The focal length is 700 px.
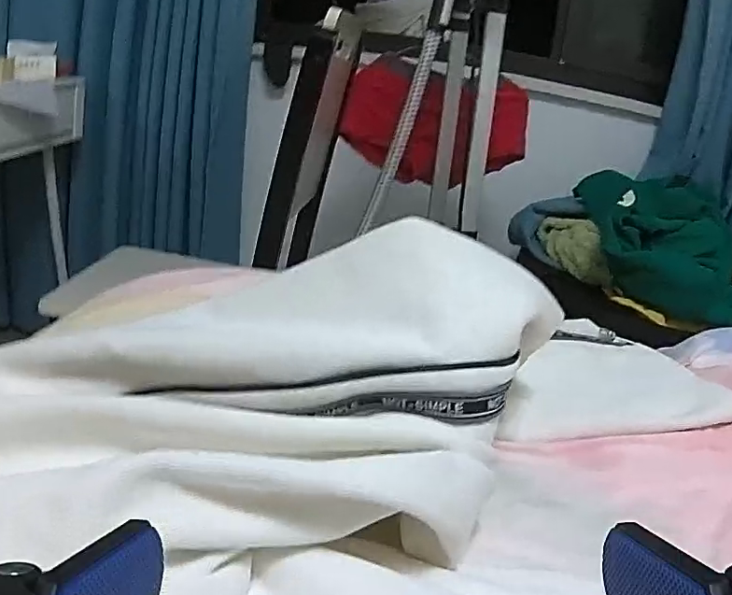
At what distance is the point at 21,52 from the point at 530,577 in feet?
6.13

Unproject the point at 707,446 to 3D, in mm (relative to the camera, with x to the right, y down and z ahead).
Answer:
(287, 121, 525)

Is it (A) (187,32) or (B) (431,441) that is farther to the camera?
(A) (187,32)

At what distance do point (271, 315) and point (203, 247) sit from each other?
1.62 metres

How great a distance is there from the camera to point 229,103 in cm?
185.1

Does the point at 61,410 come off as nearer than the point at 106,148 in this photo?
Yes

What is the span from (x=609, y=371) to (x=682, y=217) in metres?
1.08

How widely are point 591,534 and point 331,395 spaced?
18.2cm

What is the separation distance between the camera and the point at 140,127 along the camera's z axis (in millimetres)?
1869

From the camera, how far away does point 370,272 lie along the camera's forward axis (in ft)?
1.35

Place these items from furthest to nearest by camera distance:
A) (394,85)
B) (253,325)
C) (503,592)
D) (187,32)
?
(187,32), (394,85), (253,325), (503,592)

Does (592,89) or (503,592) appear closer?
(503,592)

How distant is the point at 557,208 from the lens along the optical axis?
1667 millimetres

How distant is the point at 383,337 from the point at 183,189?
164.9 centimetres

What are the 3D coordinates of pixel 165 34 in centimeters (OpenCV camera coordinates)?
(-55.7, -74.1, 179.1)

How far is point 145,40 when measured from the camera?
1803 mm

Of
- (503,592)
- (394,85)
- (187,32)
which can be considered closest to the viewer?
(503,592)

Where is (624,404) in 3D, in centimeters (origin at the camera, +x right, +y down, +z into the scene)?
(22.2, 9.0, 56.6)

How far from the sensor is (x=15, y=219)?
194.8 centimetres

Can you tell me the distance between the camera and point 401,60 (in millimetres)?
1458

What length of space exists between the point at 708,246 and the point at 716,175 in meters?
0.38

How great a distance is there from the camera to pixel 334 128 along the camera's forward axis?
1356 mm

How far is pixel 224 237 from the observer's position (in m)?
1.97
